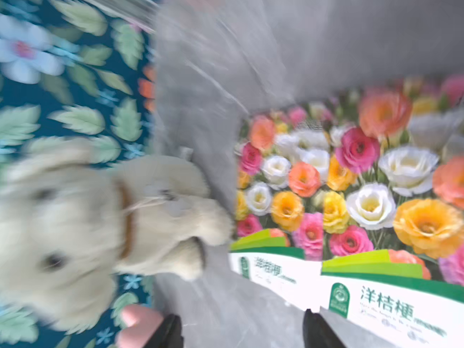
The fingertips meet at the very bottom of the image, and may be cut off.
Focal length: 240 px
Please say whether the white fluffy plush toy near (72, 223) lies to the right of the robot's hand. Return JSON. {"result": false}
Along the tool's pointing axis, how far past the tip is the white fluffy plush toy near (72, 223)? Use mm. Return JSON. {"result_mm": 94}
